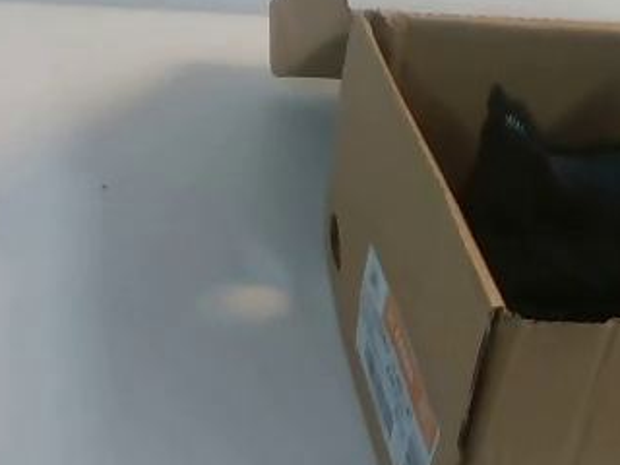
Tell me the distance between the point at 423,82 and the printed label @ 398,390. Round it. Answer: 15 cm
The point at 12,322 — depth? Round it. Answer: 50 cm
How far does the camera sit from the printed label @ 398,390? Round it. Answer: 43 cm
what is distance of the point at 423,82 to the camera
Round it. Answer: 52 cm
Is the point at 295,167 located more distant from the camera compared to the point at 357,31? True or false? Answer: True
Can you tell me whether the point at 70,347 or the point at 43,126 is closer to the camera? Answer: The point at 70,347
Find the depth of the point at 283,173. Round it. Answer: 63 cm
